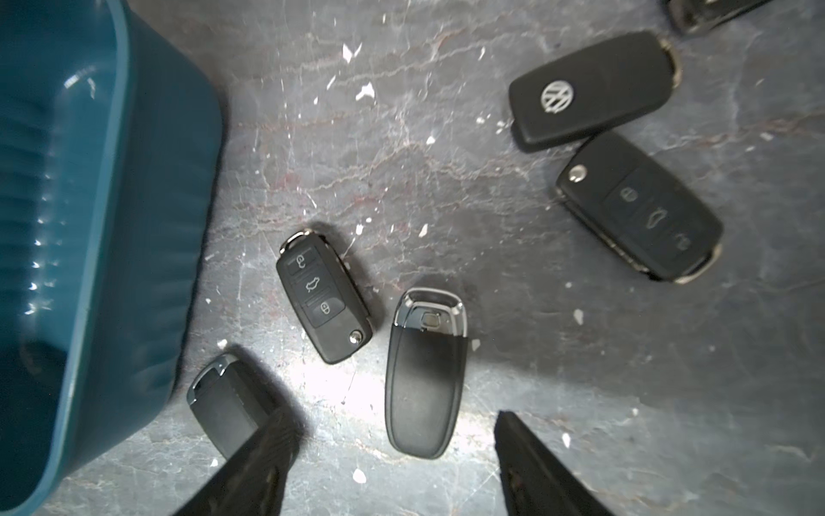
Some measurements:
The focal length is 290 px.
Query: What's the length of the vector from the dark teal plastic storage box @ <110, 194> to the black buttoned car key @ <322, 293>? Use a full sentence.
Result: Measured point to point, the dark teal plastic storage box @ <110, 194> and the black buttoned car key @ <322, 293> are 3.8 in apart.
Query: the black buttoned car key @ <322, 293> broader than 0.6 in
(yes/no)
Result: yes
Query: Next: overall length of the black buttoned car key @ <322, 293>. Use a full sentence.
Result: Lengthwise, the black buttoned car key @ <322, 293> comes in at around 2.7 in.
Query: Estimate depth: the black buttoned car key @ <322, 293>. Use a full sentence.
Result: Measured from the camera, the black buttoned car key @ <322, 293> is 6.0 in away.
